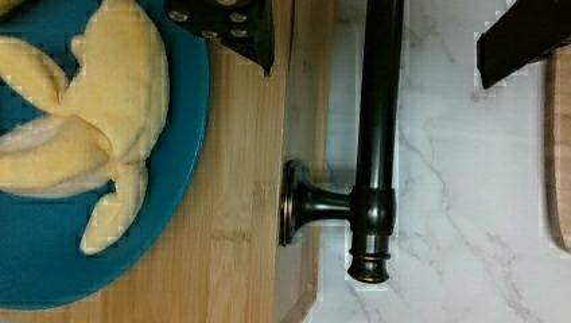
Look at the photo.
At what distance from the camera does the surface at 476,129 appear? 12 inches
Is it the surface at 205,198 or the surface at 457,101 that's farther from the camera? the surface at 457,101
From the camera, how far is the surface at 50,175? 7 inches
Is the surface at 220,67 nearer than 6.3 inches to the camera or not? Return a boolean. false
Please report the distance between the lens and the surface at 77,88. 8 inches
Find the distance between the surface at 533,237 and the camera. 12 inches
